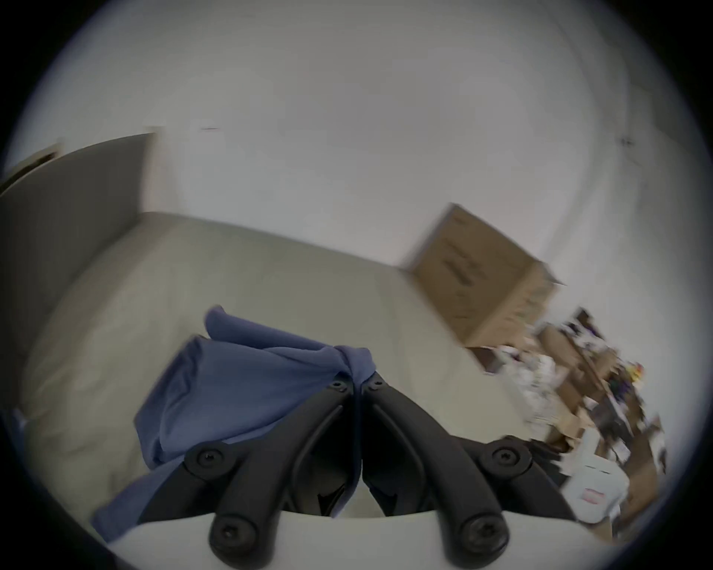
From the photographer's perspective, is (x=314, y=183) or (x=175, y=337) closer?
(x=175, y=337)

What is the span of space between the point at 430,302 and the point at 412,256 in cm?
32.2

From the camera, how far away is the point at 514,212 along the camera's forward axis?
1241mm

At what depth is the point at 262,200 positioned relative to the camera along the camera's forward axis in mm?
799

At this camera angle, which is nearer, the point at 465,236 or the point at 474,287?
the point at 474,287

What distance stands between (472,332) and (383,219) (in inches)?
26.84

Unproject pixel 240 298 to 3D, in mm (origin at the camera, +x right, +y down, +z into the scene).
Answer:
(-329, 35, 542)

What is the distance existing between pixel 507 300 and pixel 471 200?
0.69 m

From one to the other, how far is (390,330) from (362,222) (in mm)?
550

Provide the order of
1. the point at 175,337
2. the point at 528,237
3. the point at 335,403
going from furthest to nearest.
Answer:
the point at 528,237 > the point at 175,337 > the point at 335,403

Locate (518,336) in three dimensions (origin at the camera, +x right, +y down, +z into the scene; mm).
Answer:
(1138, 358, 1179)

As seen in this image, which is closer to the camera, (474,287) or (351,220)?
(474,287)

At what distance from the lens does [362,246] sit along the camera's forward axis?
109.3cm

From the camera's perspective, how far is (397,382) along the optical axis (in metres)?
0.55

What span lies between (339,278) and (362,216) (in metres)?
0.34

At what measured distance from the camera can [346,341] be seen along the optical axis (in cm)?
59.8

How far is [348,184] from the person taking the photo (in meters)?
0.87

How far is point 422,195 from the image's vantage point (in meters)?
0.99

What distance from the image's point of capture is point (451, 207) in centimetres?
107.7

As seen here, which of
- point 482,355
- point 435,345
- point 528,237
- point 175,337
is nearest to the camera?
point 175,337

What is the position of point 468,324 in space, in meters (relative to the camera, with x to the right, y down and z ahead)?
(0.486, 0.168, 0.832)

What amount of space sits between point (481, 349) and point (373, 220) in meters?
0.85

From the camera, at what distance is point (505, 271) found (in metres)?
0.72
